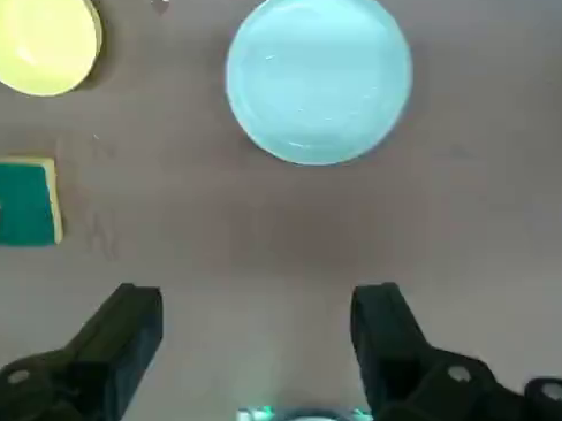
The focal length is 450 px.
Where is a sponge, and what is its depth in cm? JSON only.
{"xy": [22, 183], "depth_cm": 48.5}
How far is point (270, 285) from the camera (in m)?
0.558
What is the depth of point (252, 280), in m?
0.554
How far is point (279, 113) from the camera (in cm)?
47.3
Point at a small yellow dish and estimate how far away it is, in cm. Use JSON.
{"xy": [32, 27], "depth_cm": 43.5}
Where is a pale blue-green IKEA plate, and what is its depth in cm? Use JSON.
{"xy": [319, 68], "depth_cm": 45.7}
